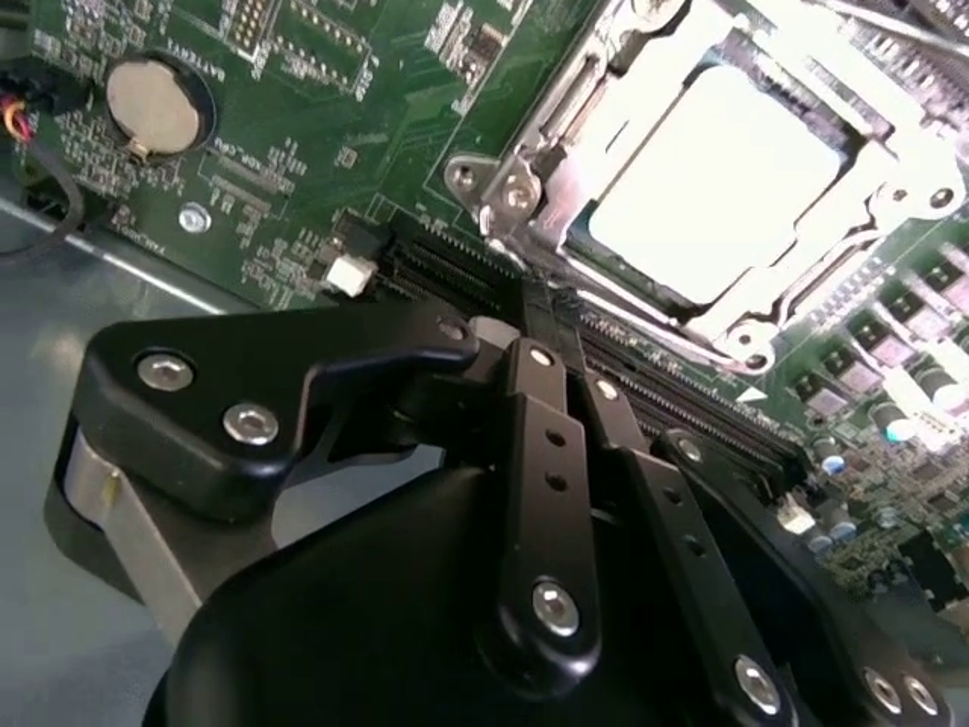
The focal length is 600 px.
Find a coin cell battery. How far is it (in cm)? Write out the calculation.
Position in the image: (150, 103)
Edges: (112, 124), (203, 82)
Size in the image = √((203 − 112)² + (124 − 82)²) = 100 px
Physical size ≈ 2.3 cm
Distance = focal length × physical size ÷ size in the image = 600 × 2.3 ÷ 100 = 13.8 cm
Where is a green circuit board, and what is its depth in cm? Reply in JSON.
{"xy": [303, 167], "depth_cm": 14.2}
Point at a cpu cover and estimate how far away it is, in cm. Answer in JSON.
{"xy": [850, 205], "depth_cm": 13.2}
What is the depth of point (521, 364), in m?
0.112
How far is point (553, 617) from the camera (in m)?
0.063
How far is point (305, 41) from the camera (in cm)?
12.6
